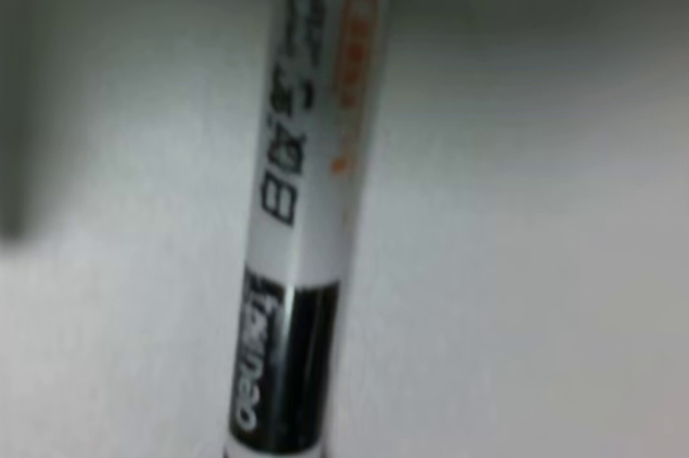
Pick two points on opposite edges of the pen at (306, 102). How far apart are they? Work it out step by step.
Real span ≈ 1.4 cm
Opposite edges: (265, 98), (368, 110)
Span in the image = sqrt((368 - 265)^2 + (110 - 98)^2) = 104 px
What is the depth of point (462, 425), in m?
0.16
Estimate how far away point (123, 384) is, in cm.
15.3
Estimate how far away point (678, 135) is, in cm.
14.3
